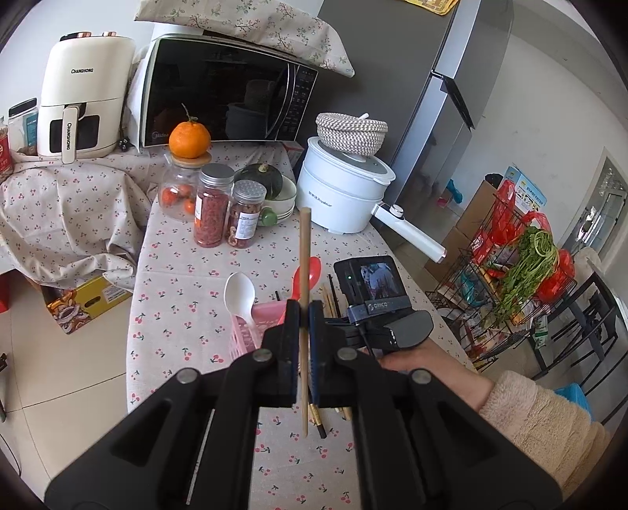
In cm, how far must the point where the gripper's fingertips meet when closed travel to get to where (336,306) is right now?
30.2

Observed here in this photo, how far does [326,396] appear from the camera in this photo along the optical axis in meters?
0.063

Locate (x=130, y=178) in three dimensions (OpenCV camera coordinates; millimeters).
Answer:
(-391, -154, 427)

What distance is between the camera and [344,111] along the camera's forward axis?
73.0cm

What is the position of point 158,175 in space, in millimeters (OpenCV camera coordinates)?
(-354, -174, 498)

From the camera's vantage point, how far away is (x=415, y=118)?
1.895 ft

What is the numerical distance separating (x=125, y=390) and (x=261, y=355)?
630 millimetres

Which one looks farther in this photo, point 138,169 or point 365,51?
point 365,51

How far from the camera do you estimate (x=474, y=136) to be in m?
2.037

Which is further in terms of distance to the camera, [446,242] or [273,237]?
[446,242]

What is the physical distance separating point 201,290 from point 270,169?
0.299 meters

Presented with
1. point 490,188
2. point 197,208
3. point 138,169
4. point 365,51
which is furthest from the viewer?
point 490,188

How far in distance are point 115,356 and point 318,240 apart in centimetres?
62.4

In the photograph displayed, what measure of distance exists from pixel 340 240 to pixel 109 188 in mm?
557

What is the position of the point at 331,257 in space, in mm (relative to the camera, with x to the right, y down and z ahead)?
(61, 22, 525)

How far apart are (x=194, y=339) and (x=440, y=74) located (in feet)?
2.760

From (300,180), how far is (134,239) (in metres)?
0.447

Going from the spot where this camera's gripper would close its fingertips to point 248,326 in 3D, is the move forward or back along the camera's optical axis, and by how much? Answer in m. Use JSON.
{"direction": "forward", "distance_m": 0.111}

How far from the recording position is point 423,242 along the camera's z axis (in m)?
0.517

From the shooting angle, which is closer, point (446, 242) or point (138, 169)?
point (138, 169)

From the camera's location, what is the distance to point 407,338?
210 mm

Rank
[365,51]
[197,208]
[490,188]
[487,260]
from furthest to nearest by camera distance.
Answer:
[490,188]
[365,51]
[487,260]
[197,208]

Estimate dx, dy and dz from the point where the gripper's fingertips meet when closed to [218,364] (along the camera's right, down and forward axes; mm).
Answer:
(-110, 119, 145)

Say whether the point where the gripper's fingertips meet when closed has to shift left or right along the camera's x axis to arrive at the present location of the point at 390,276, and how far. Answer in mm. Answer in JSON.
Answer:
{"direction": "right", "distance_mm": 105}

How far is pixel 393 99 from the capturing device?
601 millimetres

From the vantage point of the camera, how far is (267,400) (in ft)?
0.209

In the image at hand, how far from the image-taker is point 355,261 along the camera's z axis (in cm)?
26.1
